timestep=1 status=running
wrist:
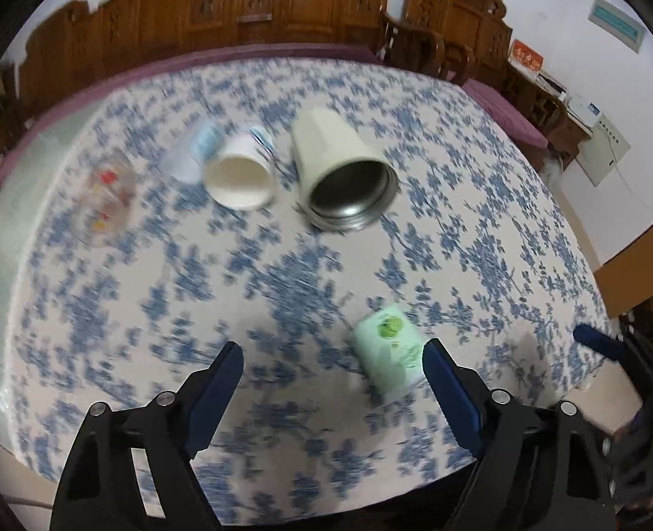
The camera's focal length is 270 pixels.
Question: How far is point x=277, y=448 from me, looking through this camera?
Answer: about 17.0 centimeters

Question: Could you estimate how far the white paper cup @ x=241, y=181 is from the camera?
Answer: about 24.9 centimeters

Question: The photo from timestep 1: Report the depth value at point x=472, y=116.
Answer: about 50.2 centimeters

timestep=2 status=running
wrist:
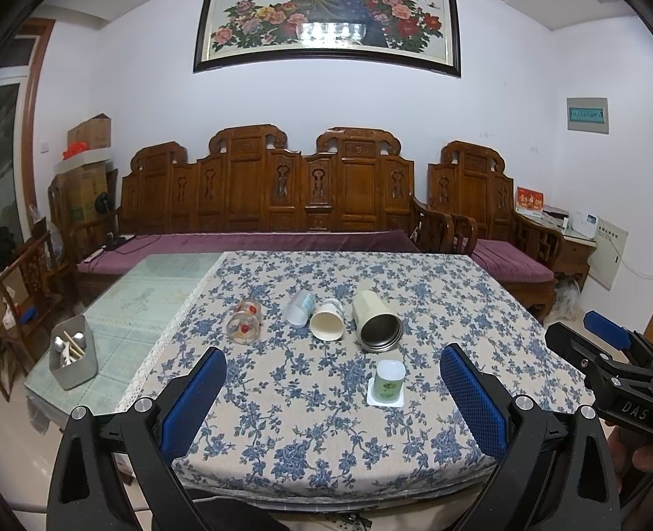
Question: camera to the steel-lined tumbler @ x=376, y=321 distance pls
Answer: about 51.7 centimeters

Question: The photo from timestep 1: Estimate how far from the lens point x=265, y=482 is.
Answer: about 15.4 centimeters

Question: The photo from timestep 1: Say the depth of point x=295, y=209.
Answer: about 28.0 centimeters

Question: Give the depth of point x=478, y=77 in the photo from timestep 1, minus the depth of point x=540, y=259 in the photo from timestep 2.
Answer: -19.0 centimeters

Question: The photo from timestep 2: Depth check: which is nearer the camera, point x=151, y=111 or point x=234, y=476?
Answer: point x=234, y=476

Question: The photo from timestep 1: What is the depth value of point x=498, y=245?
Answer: about 30.2 centimeters

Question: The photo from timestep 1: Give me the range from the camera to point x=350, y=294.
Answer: about 24.3 centimeters

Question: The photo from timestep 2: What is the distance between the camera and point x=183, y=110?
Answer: about 142.9 centimeters

